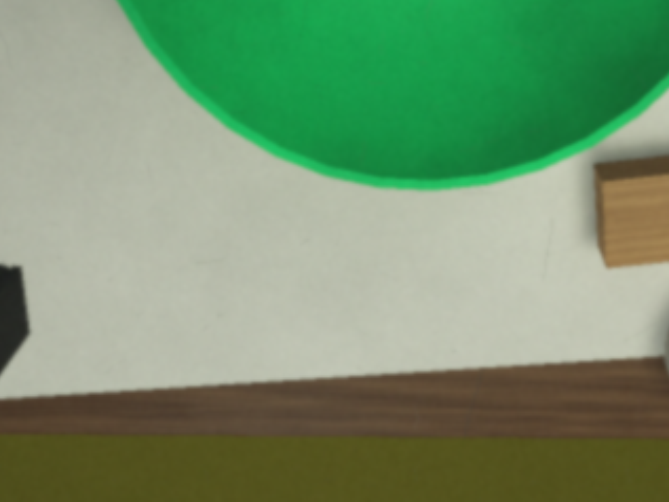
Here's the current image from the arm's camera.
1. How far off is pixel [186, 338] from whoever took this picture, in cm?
Pixel [186, 338] sits about 32.9cm away.
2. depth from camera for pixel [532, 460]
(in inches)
Close to 45.4in.
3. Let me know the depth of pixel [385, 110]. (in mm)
Roughly 267mm from the viewpoint.
